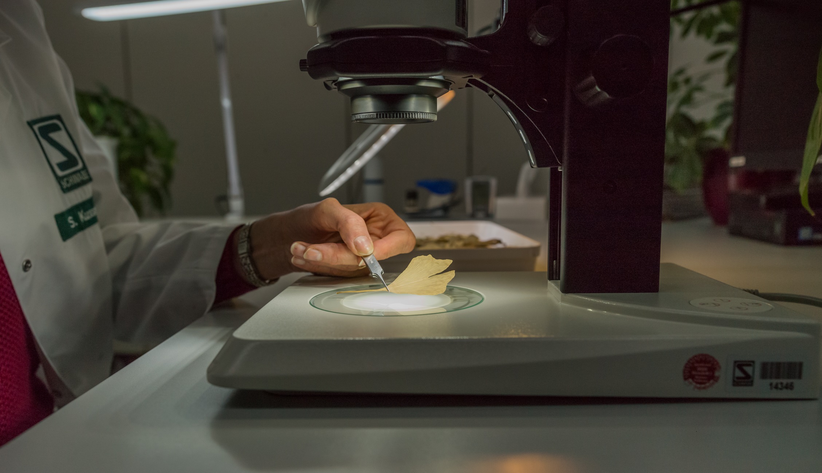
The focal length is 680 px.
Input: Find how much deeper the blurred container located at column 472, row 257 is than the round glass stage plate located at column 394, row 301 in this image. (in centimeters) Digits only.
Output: 21.9
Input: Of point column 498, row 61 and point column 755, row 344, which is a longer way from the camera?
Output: point column 498, row 61
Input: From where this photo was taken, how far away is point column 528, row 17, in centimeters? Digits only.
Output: 44.0
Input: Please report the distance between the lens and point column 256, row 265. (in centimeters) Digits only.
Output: 59.5
